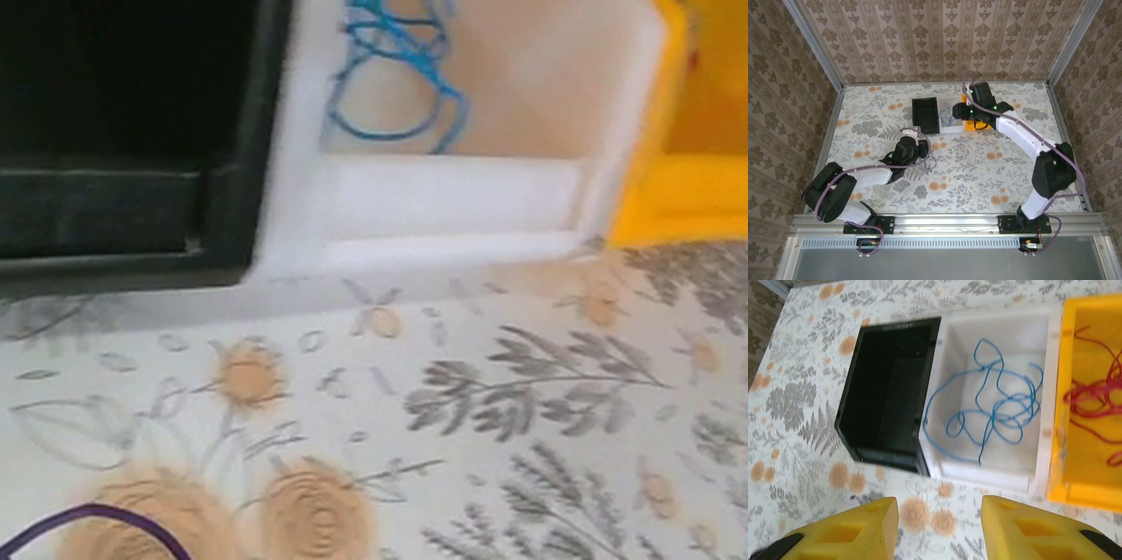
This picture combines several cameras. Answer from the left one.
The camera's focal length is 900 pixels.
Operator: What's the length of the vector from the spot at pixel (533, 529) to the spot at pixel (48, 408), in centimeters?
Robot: 13.2 centimeters
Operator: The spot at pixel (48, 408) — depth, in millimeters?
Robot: 187 millimeters
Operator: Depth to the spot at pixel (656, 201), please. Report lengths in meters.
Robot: 0.281 meters
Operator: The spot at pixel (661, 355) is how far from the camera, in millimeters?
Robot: 315 millimeters
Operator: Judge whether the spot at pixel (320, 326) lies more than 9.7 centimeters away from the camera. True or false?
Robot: true
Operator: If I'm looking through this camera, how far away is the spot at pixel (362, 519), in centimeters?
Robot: 21.7 centimeters
